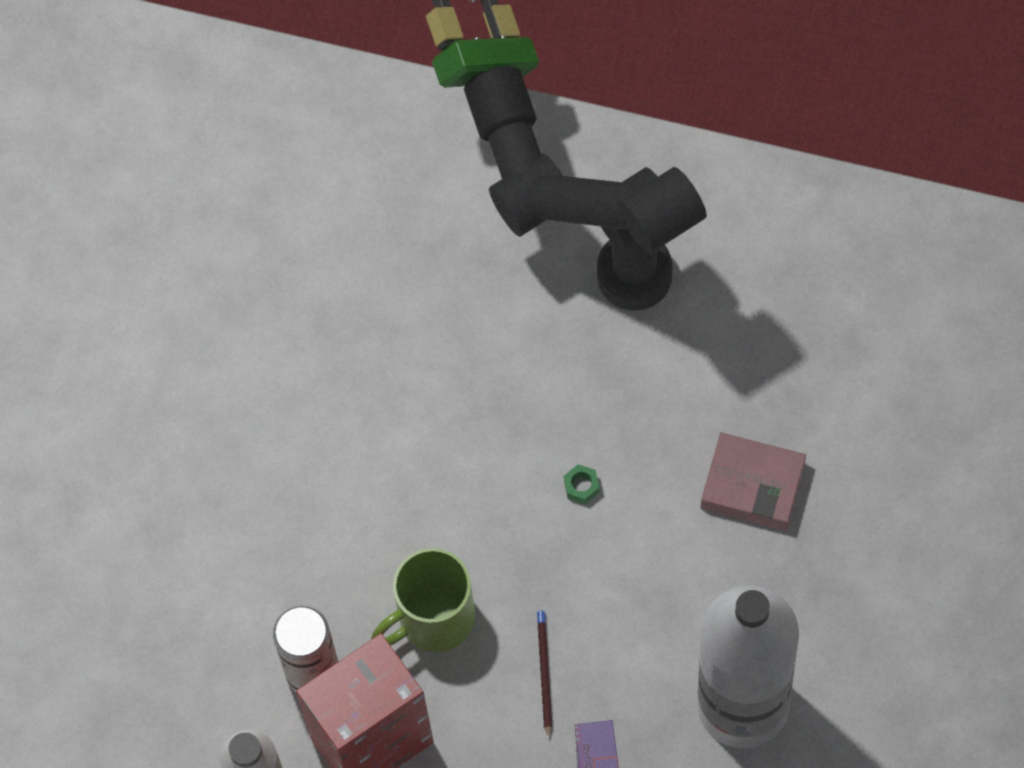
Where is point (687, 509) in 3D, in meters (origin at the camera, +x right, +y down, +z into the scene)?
(0.172, 0.123, 3.495)

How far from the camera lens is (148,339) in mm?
3578

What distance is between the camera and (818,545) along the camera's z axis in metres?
3.477

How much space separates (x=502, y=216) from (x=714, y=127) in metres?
1.189

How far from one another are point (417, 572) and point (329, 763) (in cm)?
20.1

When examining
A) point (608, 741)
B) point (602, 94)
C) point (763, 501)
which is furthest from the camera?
point (602, 94)

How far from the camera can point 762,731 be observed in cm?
336.0

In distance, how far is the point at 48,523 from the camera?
11.520ft

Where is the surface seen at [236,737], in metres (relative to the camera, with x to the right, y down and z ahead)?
(-0.255, 0.328, 3.310)

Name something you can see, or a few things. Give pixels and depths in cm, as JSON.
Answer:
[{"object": "mug", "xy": [431, 601], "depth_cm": 346.5}]

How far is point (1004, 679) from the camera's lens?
3422 millimetres

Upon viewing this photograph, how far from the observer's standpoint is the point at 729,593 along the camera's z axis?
3.207 metres

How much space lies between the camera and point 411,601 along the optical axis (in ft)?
11.370

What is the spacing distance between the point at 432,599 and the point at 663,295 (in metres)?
0.388

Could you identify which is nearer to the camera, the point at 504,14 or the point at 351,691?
the point at 351,691

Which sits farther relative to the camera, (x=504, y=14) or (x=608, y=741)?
(x=504, y=14)

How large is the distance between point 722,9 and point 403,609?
1556mm

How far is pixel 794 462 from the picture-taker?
136.99 inches
